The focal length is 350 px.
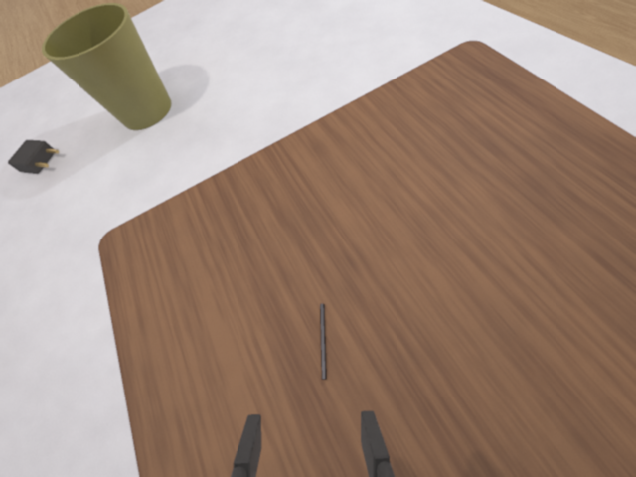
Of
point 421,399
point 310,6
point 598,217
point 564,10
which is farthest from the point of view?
point 564,10

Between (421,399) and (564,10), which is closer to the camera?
(421,399)

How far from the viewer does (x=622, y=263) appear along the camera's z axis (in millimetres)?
218

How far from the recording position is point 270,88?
0.37m

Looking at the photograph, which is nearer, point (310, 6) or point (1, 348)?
point (1, 348)

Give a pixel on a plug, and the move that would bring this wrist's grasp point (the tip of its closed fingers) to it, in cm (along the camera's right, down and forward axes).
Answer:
[32,156], offset (-29.7, -15.6, 24.0)

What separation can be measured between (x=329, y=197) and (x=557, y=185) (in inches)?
6.51

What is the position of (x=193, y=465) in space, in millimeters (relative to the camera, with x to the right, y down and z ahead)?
(-74, 134, 210)

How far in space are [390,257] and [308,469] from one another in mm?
139

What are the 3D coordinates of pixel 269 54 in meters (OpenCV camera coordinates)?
(-0.055, -0.211, 0.406)

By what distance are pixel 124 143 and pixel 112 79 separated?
71mm

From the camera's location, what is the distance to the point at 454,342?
21.5 centimetres

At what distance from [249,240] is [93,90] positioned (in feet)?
0.71

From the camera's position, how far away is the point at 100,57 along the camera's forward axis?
0.30 metres

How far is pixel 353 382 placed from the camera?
8.47 inches

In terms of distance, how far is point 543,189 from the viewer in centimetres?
25.3

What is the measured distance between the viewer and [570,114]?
280 mm

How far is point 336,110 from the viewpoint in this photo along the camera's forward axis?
1.102 ft

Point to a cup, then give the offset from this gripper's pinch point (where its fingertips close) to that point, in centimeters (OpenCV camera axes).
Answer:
[110, 64], offset (-18.1, -22.5, 18.3)
